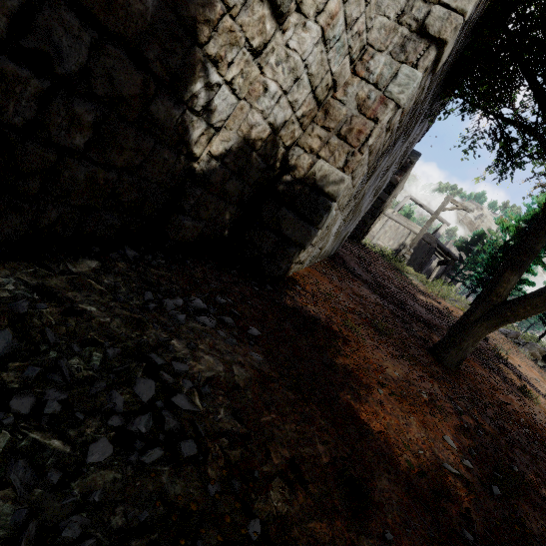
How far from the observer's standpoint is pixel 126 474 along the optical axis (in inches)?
60.4

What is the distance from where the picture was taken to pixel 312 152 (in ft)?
15.7

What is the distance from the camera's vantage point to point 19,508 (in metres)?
1.22

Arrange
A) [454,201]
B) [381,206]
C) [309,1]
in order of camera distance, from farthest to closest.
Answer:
1. [454,201]
2. [381,206]
3. [309,1]

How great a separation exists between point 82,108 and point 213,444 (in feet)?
7.92

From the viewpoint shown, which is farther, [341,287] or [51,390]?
[341,287]

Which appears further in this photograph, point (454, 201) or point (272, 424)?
point (454, 201)

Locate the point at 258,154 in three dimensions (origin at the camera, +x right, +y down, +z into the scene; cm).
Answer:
(-19, -152, 412)

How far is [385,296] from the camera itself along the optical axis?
29.4ft

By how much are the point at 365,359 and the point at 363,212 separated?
6464mm

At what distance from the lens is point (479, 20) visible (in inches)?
218

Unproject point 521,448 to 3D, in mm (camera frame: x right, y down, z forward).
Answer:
(3376, 2388, 4320)

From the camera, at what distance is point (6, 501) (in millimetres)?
1224

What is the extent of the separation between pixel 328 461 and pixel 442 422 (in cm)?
229

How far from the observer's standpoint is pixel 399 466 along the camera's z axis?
104 inches

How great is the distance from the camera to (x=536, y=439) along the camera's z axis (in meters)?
4.85

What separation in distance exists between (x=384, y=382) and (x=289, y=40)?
13.3 ft

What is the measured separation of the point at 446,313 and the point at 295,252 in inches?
349

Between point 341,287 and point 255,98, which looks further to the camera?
point 341,287

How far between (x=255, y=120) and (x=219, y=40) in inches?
35.4

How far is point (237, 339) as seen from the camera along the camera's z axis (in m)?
3.05

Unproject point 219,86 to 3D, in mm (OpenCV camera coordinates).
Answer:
(-536, -1857, 3197)

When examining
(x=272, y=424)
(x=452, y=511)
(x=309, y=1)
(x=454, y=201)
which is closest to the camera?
(x=272, y=424)
